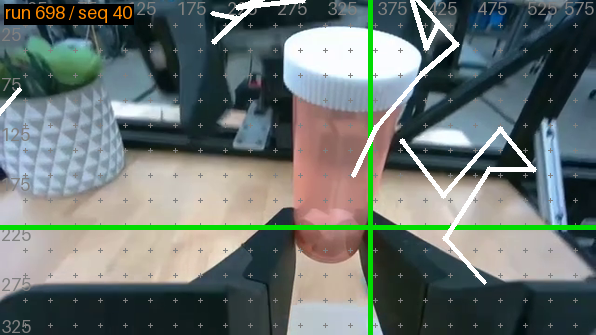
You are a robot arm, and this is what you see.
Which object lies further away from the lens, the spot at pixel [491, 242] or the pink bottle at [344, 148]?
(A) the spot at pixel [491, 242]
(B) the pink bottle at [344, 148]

A

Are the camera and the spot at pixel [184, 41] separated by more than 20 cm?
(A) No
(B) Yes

A

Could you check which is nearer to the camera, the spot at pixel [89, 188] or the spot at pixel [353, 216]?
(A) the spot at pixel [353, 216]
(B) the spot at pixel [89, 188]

A

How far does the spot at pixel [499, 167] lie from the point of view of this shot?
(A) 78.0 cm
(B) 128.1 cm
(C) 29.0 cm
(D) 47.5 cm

D

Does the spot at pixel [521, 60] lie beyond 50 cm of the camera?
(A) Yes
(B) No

B

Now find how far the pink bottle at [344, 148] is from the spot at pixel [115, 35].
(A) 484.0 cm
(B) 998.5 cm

A

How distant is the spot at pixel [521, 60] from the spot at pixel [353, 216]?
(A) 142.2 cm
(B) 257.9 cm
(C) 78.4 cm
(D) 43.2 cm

D

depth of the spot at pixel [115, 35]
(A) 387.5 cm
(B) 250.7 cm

A

